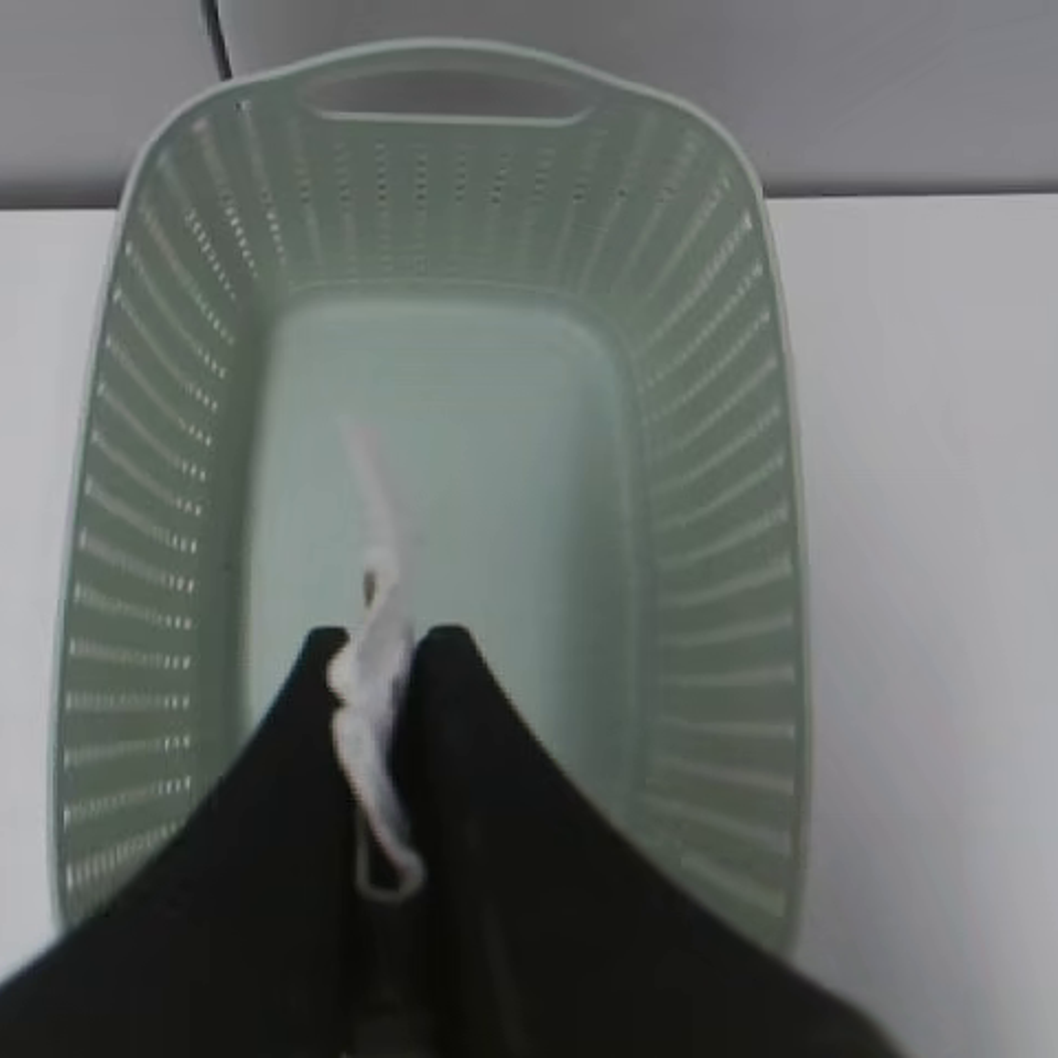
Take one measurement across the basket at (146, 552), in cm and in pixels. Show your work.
Real size: about 16.6 cm
Edge pixels: (76, 474), (799, 505)
Size in the image = sqrt((799 - 76)^2 + (505 - 474)^2) = 724 px
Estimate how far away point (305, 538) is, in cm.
31.2
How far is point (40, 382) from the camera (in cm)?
31.7
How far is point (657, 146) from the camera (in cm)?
26.7
